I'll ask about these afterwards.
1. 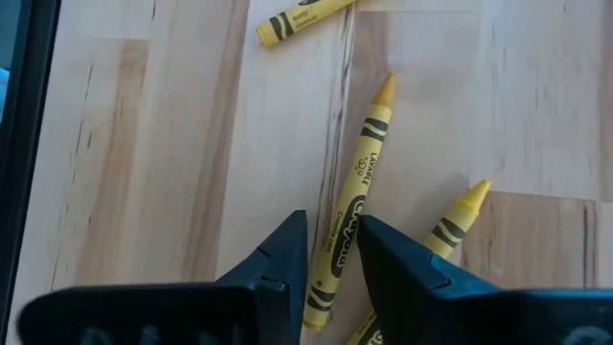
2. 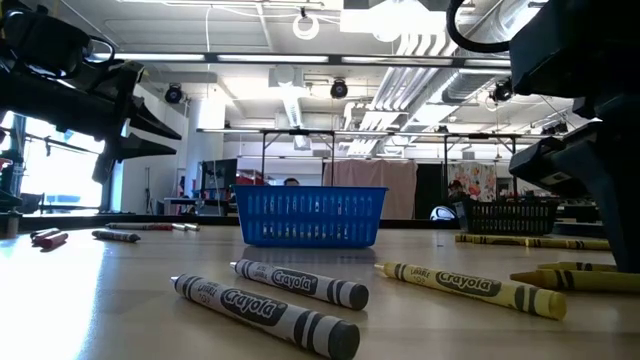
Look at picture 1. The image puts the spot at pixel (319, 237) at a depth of 11.0 centimeters.
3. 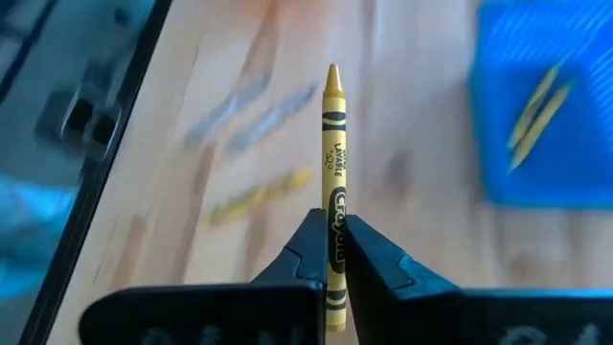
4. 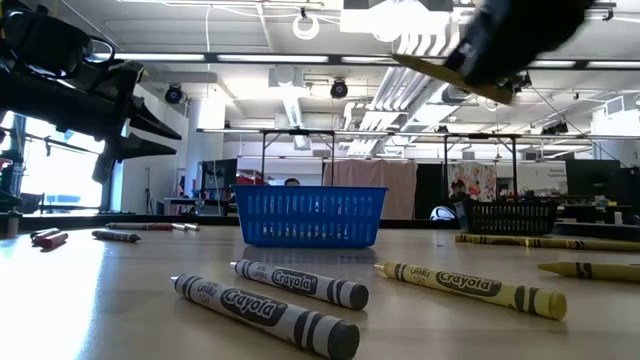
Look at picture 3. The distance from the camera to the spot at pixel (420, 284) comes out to 6.1 centimeters.
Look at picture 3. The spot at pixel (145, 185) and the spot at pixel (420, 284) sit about 26.4 centimeters from each other.
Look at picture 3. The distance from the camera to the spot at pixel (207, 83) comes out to 30.1 centimeters.
